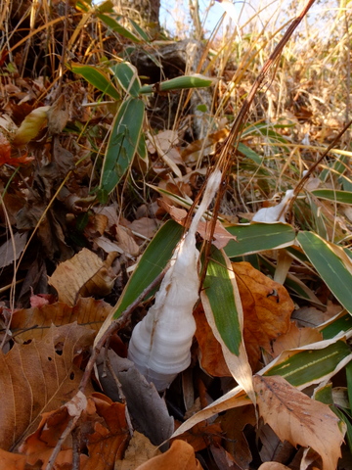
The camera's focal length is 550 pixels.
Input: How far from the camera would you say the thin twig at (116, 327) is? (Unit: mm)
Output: 373
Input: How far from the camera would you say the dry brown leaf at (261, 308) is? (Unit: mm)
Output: 444
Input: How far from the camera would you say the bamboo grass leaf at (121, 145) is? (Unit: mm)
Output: 533
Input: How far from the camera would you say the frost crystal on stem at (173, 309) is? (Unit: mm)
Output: 377
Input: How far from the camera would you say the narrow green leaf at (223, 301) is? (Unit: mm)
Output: 415
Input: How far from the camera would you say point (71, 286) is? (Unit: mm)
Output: 448
